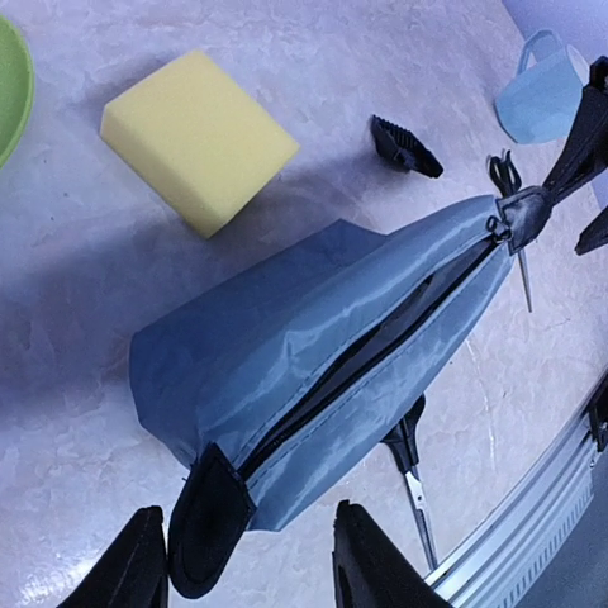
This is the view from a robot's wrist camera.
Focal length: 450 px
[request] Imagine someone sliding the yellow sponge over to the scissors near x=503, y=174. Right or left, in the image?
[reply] right
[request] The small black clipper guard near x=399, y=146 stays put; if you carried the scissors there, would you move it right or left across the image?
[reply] left
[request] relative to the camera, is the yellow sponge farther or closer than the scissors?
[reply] closer
